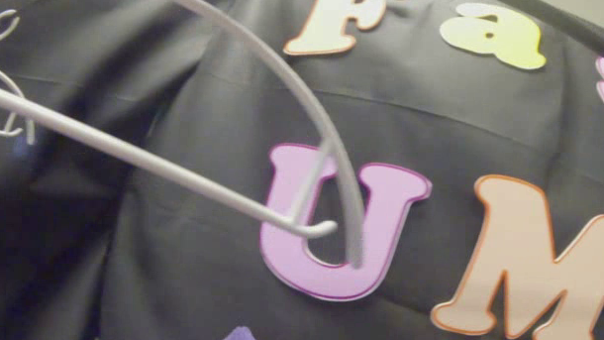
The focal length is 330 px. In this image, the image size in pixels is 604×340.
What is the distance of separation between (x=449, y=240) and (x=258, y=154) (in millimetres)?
393

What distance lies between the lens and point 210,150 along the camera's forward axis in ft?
2.172

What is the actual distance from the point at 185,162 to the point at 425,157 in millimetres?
488

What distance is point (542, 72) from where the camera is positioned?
0.501 m

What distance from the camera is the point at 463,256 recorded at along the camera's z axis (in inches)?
17.06

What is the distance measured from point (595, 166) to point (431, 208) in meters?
0.359

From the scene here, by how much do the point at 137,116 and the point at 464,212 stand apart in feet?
2.311

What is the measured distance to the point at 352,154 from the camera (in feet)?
1.819

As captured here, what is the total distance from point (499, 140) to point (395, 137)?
185 millimetres

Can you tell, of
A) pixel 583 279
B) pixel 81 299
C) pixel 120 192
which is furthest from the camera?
pixel 120 192

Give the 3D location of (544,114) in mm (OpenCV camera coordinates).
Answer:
(442, -155, 471)

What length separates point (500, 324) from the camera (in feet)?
1.247

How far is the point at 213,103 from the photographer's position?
703mm

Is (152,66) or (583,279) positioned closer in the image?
(583,279)

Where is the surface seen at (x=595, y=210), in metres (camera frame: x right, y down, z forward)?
(0.516, 0.038, 0.384)

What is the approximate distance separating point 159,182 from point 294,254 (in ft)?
1.197

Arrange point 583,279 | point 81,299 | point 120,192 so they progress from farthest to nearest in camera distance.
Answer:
point 120,192 → point 81,299 → point 583,279

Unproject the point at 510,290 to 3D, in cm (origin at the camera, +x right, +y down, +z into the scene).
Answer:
(33.5, 20.2, 39.2)

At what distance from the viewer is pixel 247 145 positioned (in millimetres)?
639

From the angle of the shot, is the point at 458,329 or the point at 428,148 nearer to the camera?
the point at 458,329

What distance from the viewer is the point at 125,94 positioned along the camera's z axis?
0.589 metres

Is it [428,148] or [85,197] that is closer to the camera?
[428,148]

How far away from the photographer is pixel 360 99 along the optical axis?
0.589 meters
